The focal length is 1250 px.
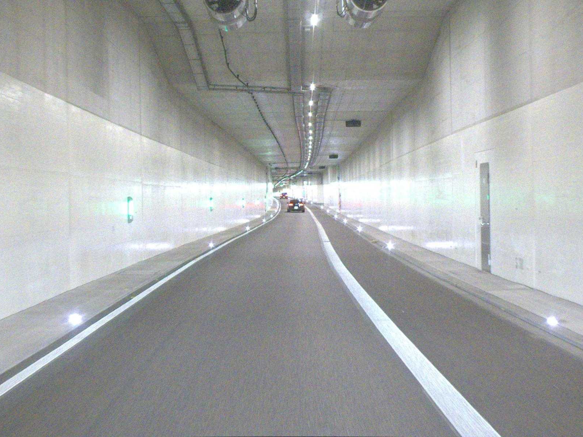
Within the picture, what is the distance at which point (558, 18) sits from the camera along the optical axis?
18.8 metres

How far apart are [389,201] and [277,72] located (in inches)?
1052

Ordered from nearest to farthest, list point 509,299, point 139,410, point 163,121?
1. point 139,410
2. point 509,299
3. point 163,121

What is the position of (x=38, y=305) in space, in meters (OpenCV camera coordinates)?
(-3.37, 1.15, 16.61)

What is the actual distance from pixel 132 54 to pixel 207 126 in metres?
19.2

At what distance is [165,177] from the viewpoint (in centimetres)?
3266

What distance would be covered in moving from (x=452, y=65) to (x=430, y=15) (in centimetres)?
149

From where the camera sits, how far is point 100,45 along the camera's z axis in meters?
22.7

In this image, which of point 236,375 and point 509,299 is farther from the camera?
point 509,299

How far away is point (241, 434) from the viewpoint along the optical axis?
8.11m

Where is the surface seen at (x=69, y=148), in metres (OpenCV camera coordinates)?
(-3.43, -1.07, 19.25)

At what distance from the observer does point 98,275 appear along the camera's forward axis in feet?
70.9

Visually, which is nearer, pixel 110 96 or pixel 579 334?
pixel 579 334

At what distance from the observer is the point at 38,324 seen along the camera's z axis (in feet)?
50.2

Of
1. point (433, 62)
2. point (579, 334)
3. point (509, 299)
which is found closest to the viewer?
point (579, 334)

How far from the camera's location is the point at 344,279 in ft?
76.0

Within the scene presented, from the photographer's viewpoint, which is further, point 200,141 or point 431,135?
point 200,141

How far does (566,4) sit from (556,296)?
424cm

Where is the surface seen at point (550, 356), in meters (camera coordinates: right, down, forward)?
(2.48, 1.32, 12.01)

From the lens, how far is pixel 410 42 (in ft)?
110

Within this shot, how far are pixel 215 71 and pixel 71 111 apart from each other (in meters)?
16.2

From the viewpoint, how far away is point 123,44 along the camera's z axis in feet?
85.0

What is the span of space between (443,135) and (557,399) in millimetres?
25371
